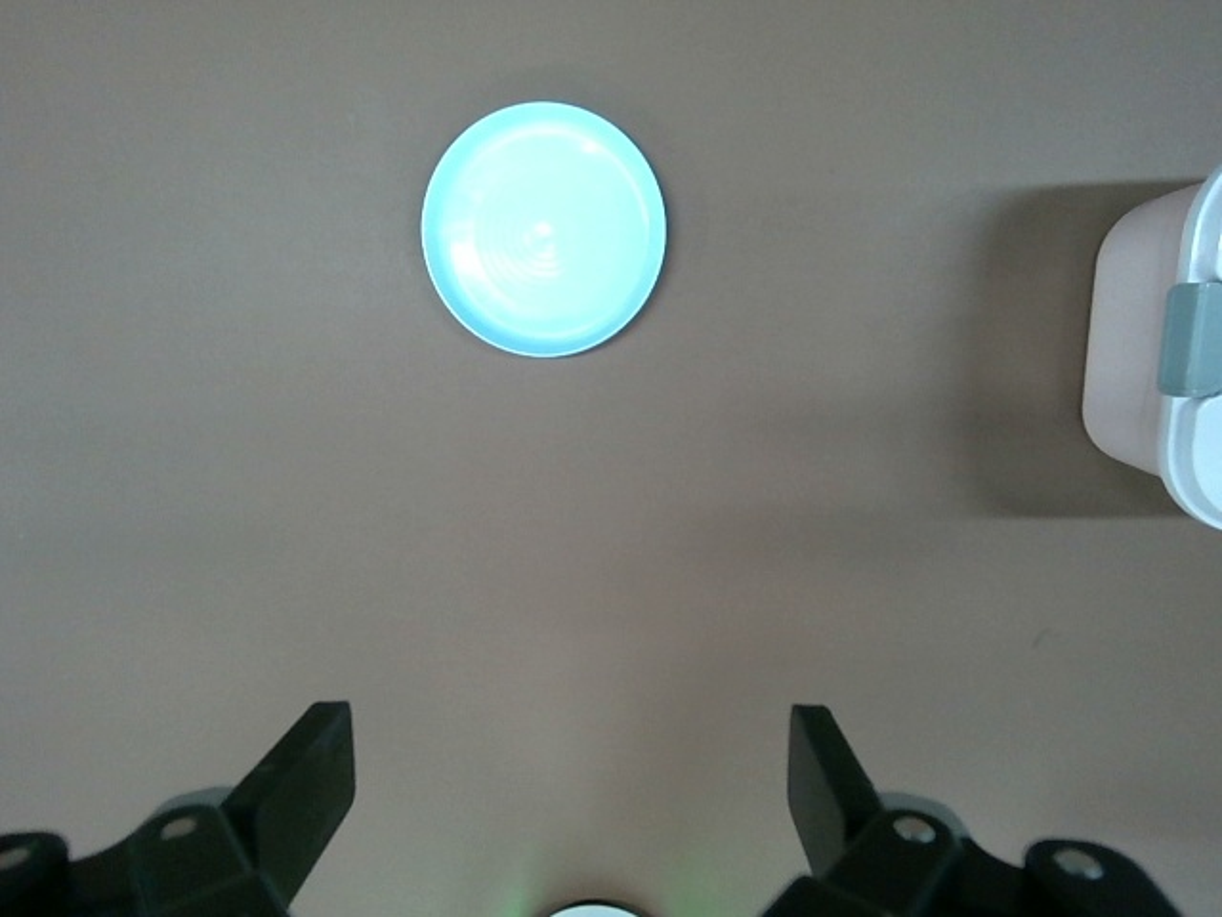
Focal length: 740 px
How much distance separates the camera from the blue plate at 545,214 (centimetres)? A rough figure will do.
The camera is 56 cm from the blue plate at 545,214.

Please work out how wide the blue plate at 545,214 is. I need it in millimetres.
Something like 184 mm.

